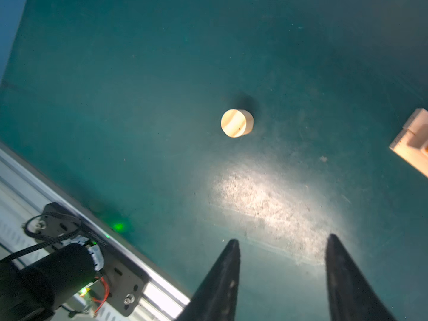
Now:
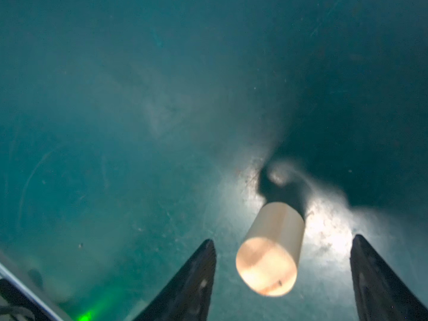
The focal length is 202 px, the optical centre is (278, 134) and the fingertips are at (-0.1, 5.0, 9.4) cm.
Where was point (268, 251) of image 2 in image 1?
[236, 113]
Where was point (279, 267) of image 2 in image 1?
[240, 118]
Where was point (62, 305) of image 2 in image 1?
[101, 217]
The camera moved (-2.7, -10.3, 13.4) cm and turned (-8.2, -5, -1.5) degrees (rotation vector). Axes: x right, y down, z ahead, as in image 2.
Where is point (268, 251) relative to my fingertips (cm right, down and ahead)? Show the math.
Same point in image 1: (236, 113)
Lens distortion: small
Without the rotation = (236, 113) rotated by (8.2, 5, 1.5) degrees = (254, 83)
Parallax in y = 83 - 251 = -168 px
Pixels from centre = 83 - 134 = -51 px
Depth = (focal length · move down - pixels from centre · move ahead) / parallax = (202 · (-10.3) - (-51) · 13.4) / (-168) = (-2080.6 - (-683.4)) / (-168) = -1397.2 / (-168) = 8.3 cm
Right of the camera ≈ -0.4 cm
Down from the camera ≈ 4.5 cm
From the fingertips = (right, down, depth) - fingertips = (-0.4, 4.5, 8.3) - (-0.1, 5.0, 9.4) = (-0.3, -0.5, -1.1) cm
Would the fingertips close on that exact spot? yes
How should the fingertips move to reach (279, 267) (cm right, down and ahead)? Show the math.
Same point in image 1: (240, 118)
Lens distortion: small
Without the rotation = (240, 118) rotated by (8.2, 5, 1.5) degrees = (258, 88)
Parallax in y = 88 - 267 = -179 px
Pixels from centre = 88 - 134 = -46 px
Depth = (focal length · move down - pixels from centre · move ahead) / parallax = (202 · (-10.3) - (-46) · 13.4) / (-179) = (-2080.6 - (-616.4)) / (-179) = -1464.2 / (-179) = 8.2 cm
Right of the camera ≈ 0.0 cm
Down from the camera ≈ 5.0 cm
From the fingertips = (right, down, depth) - fingertips = (0.0, 5.0, 8.2) - (-0.1, 5.0, 9.4) = (0.1, 0.0, -1.2) cm
Would the fingertips close on that exact spot? yes
